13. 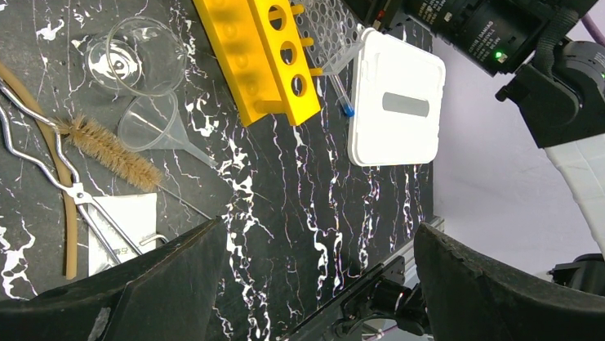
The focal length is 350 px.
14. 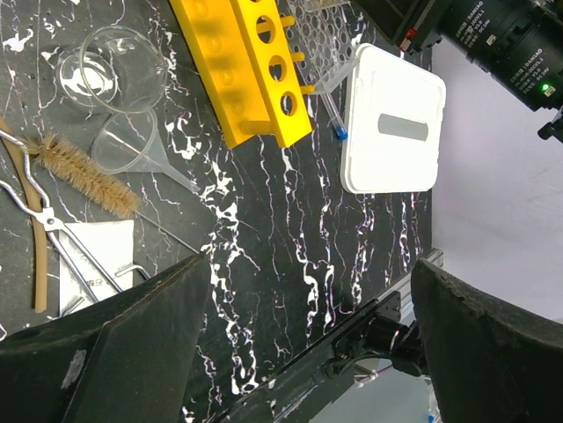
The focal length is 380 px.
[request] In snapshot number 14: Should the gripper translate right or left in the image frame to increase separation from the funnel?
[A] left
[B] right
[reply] B
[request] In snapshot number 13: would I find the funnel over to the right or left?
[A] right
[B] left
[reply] B
